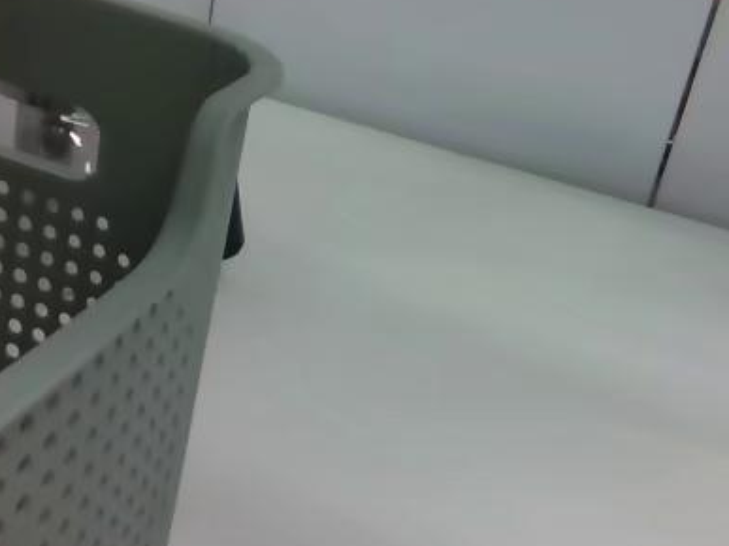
Estimate the distance from the camera to point (577, 48). approximately 87.2 centimeters
Order point (439, 48) and point (16, 240) by distance to the camera: which is closest? point (16, 240)
how far point (439, 48) from point (119, 390) approximately 66.3 centimeters
What's the spatial distance between point (577, 48) and point (611, 330)? approximately 29.2 centimeters
Next, the distance between point (16, 240) and point (494, 452). approximately 23.7 centimeters
Identify the one closer to the camera: point (494, 452) or point (119, 390). point (119, 390)
